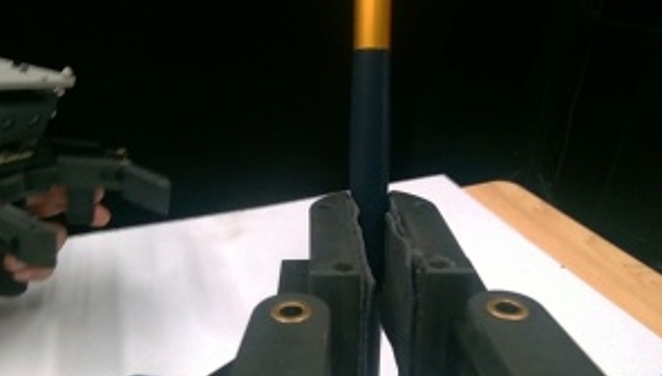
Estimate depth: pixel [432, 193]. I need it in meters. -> 0.554 meters
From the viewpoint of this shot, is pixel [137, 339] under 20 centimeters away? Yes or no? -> no
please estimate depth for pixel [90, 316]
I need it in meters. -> 0.369 meters
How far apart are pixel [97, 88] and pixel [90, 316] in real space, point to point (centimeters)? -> 60.0 centimeters
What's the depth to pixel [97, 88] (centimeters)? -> 85.3 centimeters
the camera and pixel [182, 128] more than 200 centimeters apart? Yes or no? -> no
